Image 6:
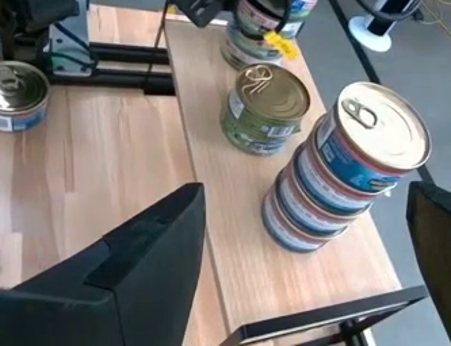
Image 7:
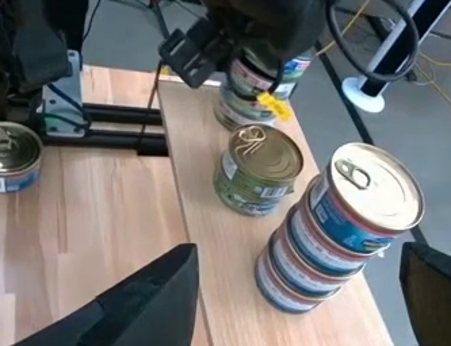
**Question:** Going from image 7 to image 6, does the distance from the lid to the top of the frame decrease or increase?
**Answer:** decrease

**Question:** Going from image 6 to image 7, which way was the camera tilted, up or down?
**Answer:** up

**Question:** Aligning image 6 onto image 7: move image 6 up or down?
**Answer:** down

